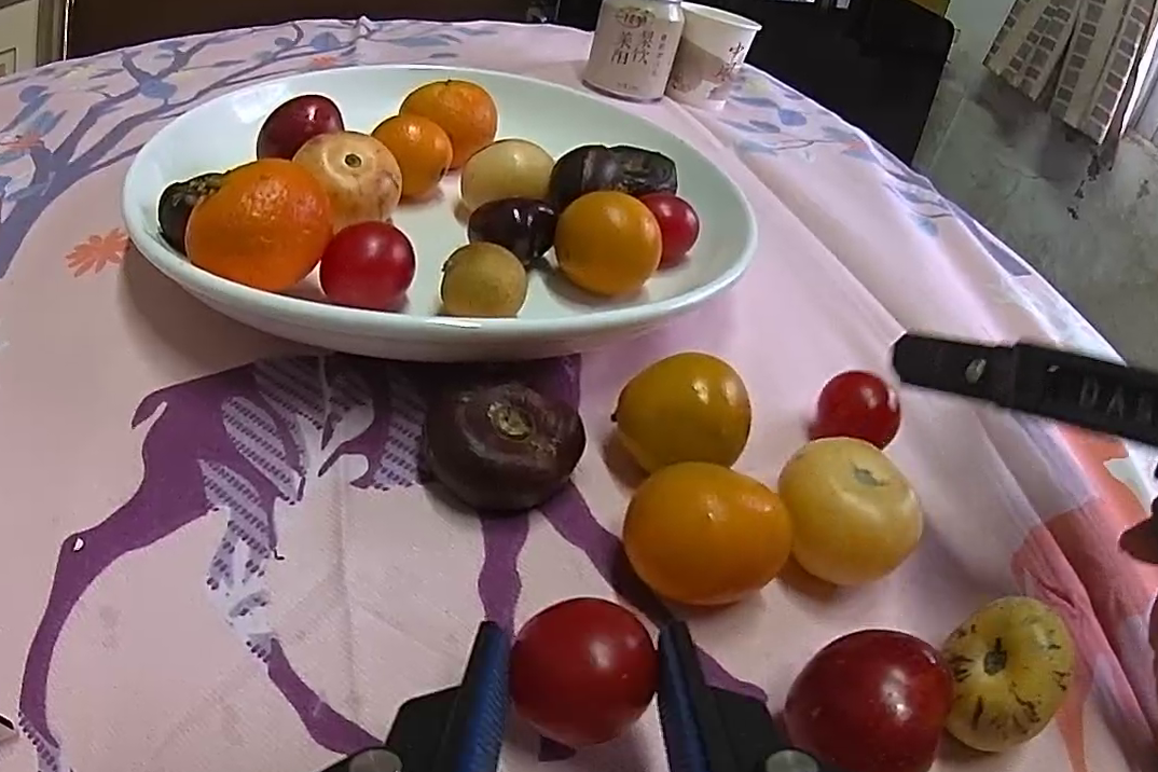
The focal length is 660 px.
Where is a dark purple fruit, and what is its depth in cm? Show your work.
Location: (505, 443)
Endpoints: (425, 450), (584, 445)
Span in the image = sqrt((584 - 425)**2 + (450 - 445)**2) = 159 px
Real span ~ 4.1 cm
Depth = focal length * real span / span in the image = 660 * 4.1 / 159 = 17.0 cm
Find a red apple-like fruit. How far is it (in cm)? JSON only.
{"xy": [868, 710], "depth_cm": 11.8}
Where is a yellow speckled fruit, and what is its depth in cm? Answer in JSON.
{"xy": [1011, 672], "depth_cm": 13.1}
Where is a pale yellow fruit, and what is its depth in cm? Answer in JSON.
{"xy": [852, 508], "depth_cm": 15.8}
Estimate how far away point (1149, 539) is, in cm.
15.6
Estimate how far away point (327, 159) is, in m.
0.206
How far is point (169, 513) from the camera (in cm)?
14.8
